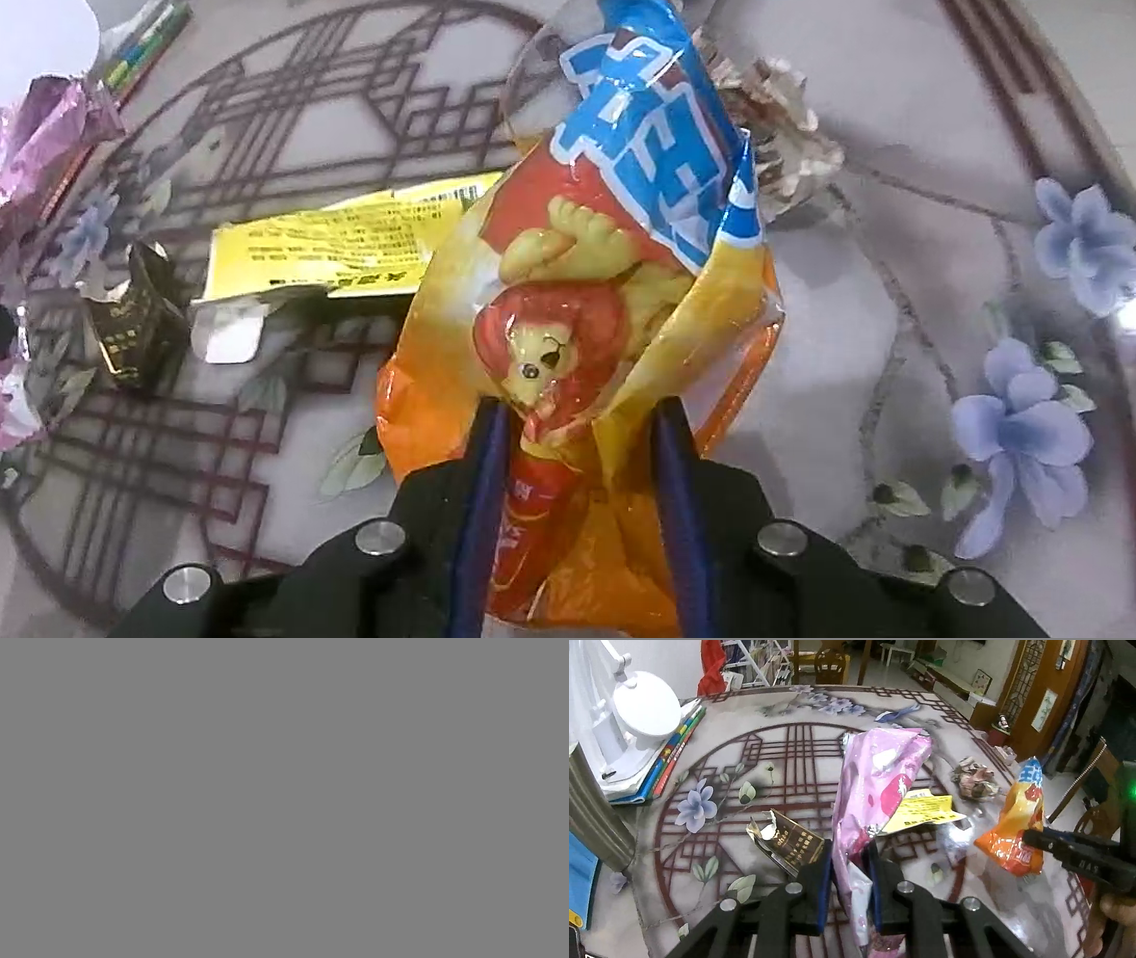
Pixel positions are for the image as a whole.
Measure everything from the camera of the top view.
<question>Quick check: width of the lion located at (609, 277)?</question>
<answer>2.7 cm</answer>
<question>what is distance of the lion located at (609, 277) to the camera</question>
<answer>10.8 cm</answer>
